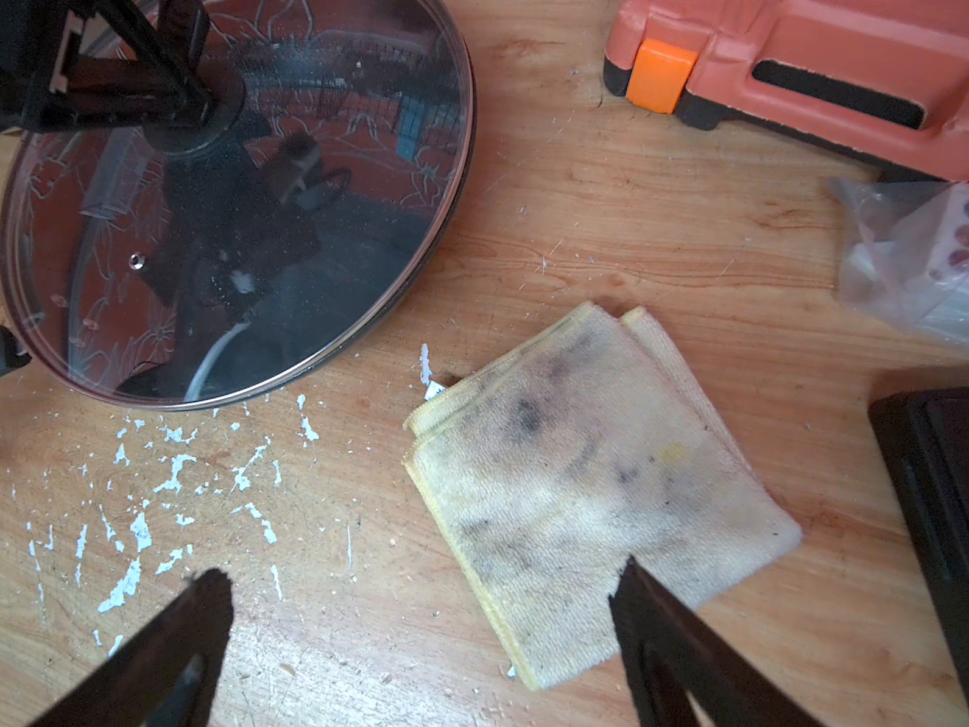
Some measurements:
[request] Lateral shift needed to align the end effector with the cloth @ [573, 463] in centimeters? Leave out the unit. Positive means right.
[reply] 8
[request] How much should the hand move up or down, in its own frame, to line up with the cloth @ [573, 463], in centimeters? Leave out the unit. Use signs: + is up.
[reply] -7
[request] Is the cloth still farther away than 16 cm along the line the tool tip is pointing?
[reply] No
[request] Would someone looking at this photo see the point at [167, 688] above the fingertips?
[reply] No
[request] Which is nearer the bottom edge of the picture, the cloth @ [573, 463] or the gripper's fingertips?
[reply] The gripper's fingertips
